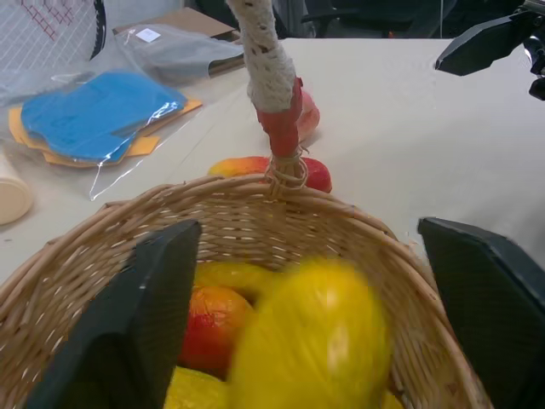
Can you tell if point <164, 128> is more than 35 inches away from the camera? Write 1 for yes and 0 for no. 0
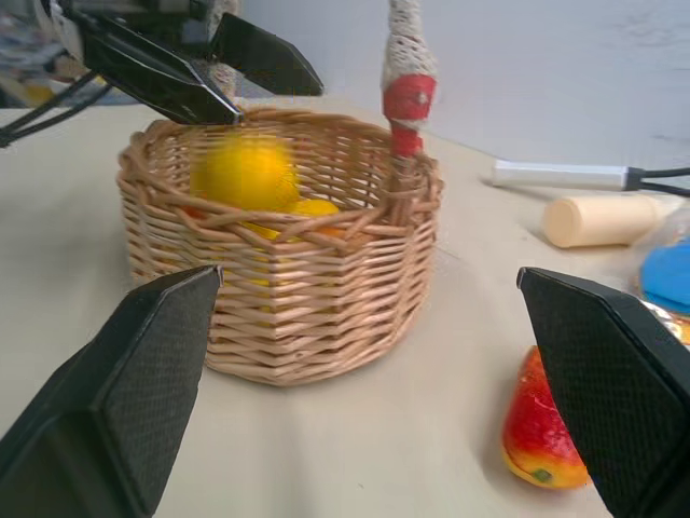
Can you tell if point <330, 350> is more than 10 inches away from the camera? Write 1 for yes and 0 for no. 0
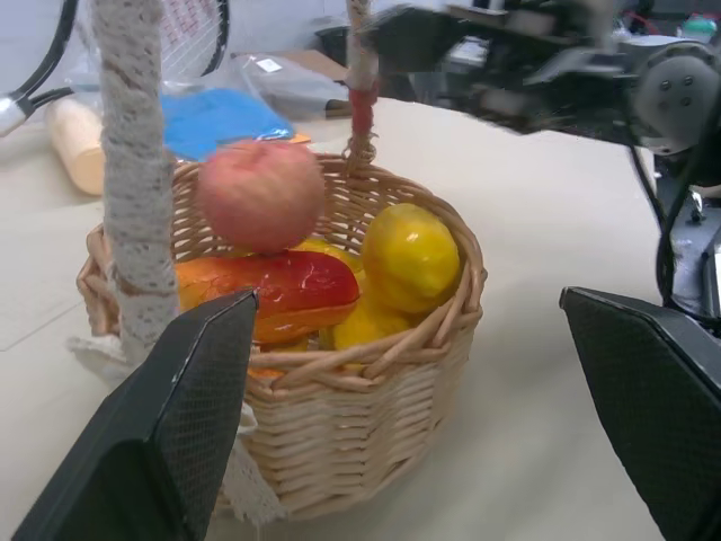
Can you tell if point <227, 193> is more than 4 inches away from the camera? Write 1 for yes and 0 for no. 1
